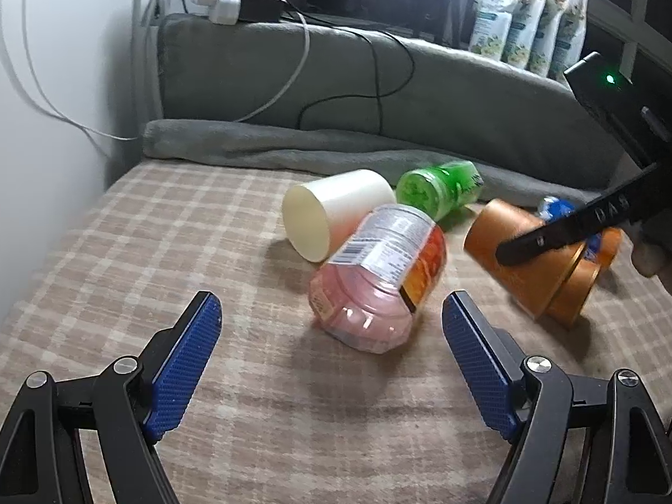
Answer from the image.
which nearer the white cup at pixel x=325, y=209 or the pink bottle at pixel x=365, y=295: The pink bottle
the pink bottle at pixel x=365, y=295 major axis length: 12 centimeters
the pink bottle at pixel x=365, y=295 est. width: 7 centimeters
